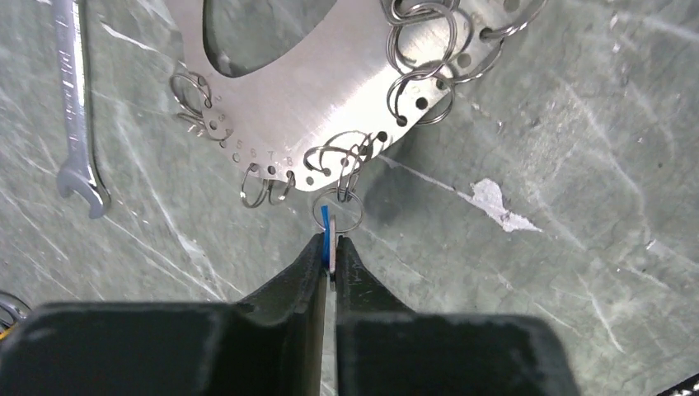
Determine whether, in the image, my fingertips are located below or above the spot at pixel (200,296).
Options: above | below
above
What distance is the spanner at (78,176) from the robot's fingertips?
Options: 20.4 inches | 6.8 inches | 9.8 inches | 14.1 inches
6.8 inches
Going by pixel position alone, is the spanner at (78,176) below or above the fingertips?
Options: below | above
above
